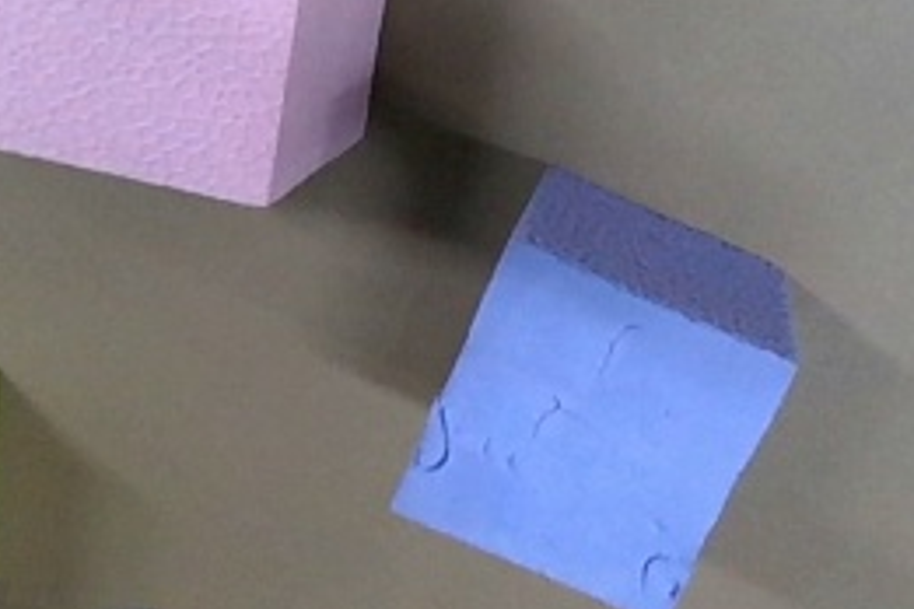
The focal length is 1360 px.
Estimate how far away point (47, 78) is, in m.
0.24
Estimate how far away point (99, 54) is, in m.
0.24
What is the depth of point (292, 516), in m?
0.33
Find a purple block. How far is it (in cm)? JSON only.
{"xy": [176, 5], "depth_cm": 23.9}
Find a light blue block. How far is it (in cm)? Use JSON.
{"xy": [614, 393], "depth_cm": 25.5}
